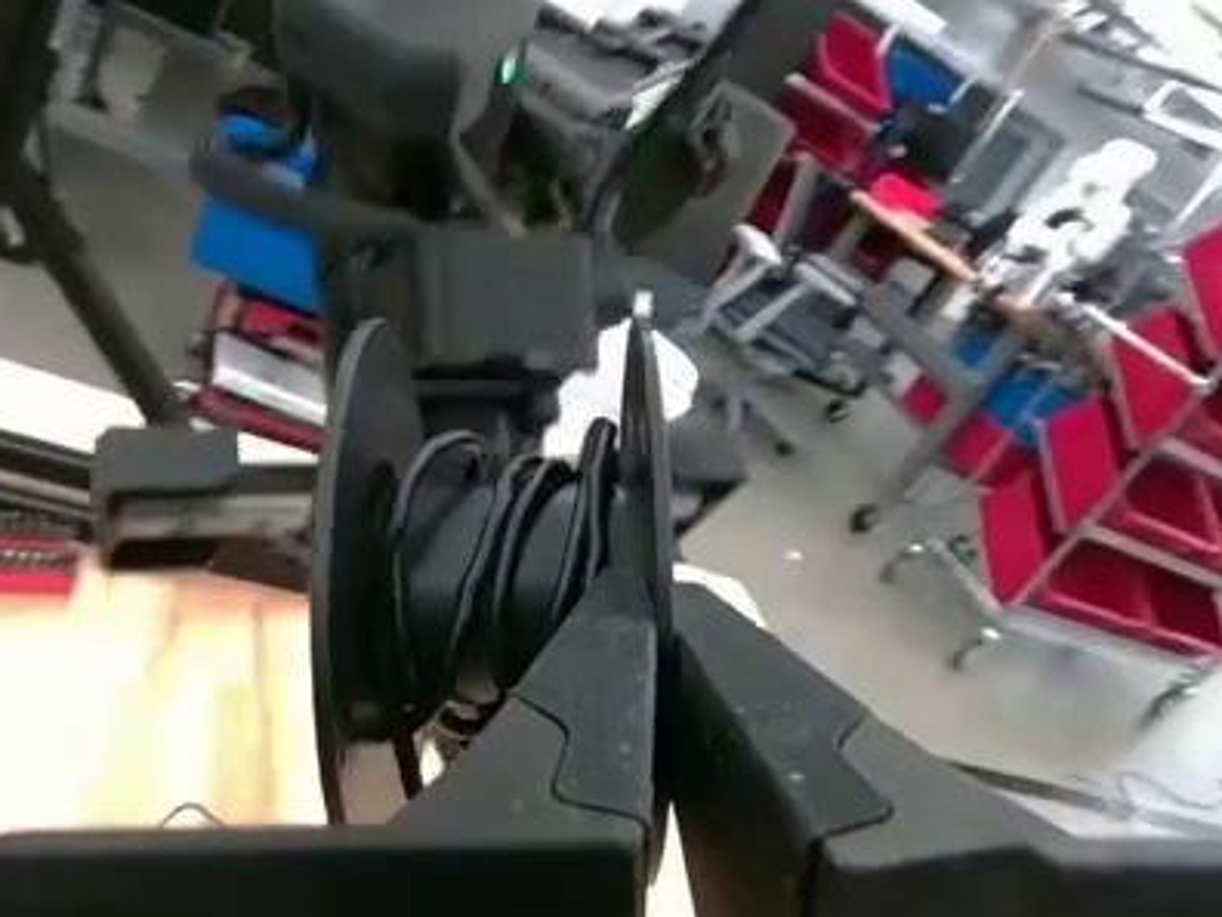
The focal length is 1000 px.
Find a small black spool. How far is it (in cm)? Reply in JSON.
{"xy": [467, 538], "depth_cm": 12.5}
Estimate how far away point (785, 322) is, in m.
3.832
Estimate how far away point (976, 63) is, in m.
4.930
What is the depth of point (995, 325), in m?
3.542
